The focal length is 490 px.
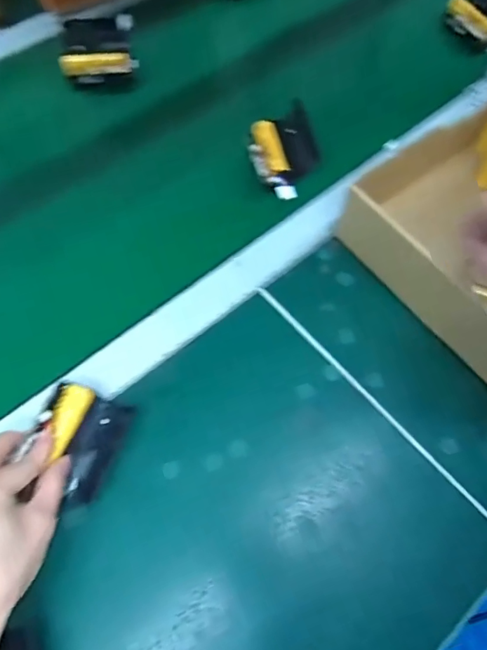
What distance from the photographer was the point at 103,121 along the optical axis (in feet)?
2.007

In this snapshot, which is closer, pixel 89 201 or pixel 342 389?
pixel 342 389

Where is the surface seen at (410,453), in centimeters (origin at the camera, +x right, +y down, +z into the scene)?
(13.6, 10.5, 39.8)

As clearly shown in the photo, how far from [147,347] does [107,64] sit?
1.155ft

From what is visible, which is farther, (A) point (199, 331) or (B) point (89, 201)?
(B) point (89, 201)

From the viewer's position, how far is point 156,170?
0.539 meters

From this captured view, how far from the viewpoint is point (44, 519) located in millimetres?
304

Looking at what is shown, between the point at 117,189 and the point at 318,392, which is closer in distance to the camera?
the point at 318,392

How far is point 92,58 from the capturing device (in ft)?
1.837

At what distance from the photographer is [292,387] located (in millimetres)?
420

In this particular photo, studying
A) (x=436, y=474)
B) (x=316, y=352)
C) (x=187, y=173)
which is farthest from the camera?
(x=187, y=173)

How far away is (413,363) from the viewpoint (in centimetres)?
44.7

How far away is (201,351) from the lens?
0.433 metres

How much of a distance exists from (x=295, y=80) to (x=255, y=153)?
0.487 metres

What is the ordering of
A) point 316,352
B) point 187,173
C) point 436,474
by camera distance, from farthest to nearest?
point 187,173 > point 316,352 > point 436,474

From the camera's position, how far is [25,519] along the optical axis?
29.7cm

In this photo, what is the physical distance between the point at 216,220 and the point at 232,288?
119mm

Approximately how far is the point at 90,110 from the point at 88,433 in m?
0.418

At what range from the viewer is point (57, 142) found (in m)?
0.611

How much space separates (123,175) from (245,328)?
0.784ft

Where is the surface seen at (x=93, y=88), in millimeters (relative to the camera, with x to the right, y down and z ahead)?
(-182, -288, 594)

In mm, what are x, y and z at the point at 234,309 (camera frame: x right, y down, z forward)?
(-8, -14, 454)

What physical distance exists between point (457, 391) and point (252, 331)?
0.189m
